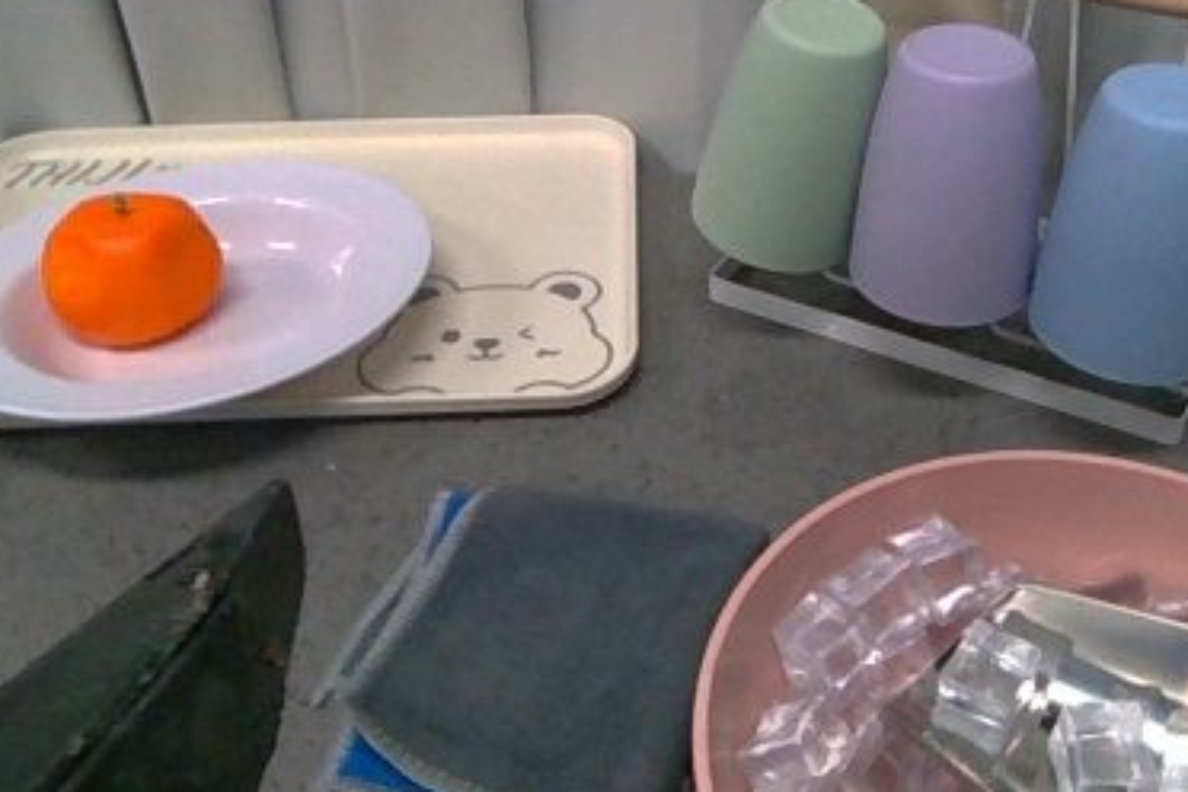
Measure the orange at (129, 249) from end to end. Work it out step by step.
True size ≈ 6.7 cm
Edge pixels: (126, 197), (137, 347)
Size in pixels = sqrt((137 - 126)^2 + (347 - 197)^2) = 150 px
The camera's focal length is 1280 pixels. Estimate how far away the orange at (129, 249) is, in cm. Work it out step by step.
Distance = focal length * true size / size in pixels = 1280 * 6.7 / 150 = 57.2 cm
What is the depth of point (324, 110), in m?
0.768
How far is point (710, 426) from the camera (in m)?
0.548
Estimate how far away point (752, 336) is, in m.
0.606
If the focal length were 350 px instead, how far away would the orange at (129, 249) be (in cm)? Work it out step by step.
Distance = focal length * true size / size in pixels = 350 * 6.7 / 150 = 15.6 cm
